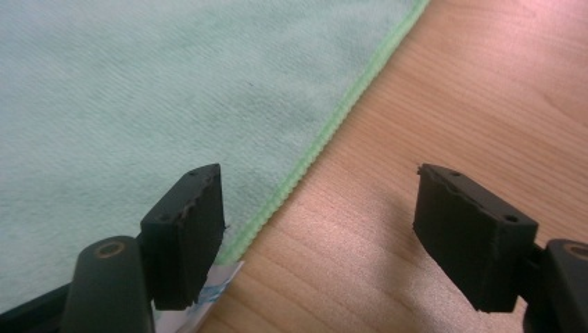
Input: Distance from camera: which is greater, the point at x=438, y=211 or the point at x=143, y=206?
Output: point at x=143, y=206
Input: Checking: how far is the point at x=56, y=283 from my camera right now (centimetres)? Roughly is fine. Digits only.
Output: 10
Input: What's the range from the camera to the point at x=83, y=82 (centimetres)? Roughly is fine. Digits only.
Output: 14
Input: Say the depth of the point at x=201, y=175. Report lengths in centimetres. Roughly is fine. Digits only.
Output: 8
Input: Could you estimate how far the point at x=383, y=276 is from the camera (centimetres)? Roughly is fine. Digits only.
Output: 10
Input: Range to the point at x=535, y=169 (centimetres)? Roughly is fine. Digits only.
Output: 12
